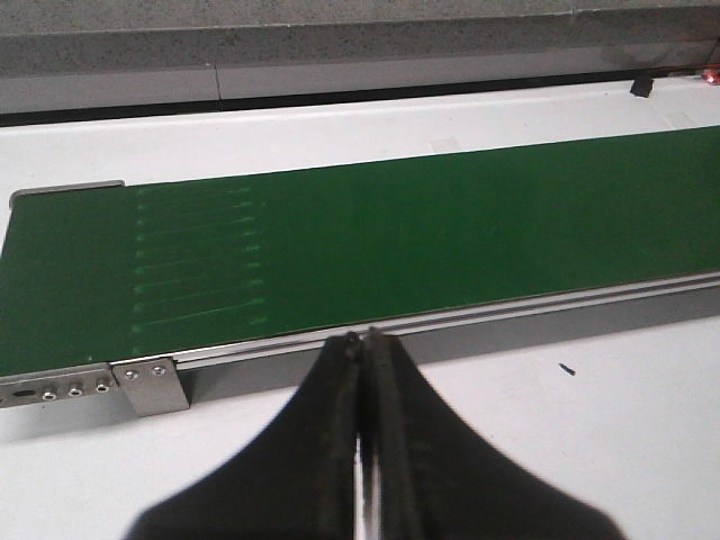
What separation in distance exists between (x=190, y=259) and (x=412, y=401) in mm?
312

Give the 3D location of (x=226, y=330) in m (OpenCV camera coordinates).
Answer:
(-0.083, 0.052, 0.340)

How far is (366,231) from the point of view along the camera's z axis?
399 millimetres

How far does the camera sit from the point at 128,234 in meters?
0.385

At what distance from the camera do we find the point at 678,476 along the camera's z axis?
0.366 m

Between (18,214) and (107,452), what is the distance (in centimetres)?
17.6

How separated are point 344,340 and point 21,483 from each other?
0.331m

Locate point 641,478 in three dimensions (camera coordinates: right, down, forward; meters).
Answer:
(0.184, 0.153, 0.364)

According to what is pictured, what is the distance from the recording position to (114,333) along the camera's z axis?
334 mm

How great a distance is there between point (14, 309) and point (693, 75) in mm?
754

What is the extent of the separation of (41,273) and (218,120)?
0.270 meters

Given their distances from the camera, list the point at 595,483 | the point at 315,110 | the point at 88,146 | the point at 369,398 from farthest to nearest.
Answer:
the point at 315,110 → the point at 88,146 → the point at 595,483 → the point at 369,398

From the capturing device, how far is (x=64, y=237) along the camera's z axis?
38.0 centimetres

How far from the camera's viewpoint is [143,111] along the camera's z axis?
576 millimetres

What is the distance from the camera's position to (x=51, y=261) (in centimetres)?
36.6

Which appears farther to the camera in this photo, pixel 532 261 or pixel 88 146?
pixel 88 146

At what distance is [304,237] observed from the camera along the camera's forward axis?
0.392 m

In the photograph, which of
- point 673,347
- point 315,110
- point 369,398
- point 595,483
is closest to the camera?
point 369,398

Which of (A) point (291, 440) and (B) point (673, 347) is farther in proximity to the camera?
(B) point (673, 347)

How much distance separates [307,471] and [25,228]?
388 mm

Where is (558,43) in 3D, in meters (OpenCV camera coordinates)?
(0.213, -0.218, 0.600)

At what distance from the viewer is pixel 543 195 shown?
1.418ft

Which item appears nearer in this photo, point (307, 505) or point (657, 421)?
point (307, 505)
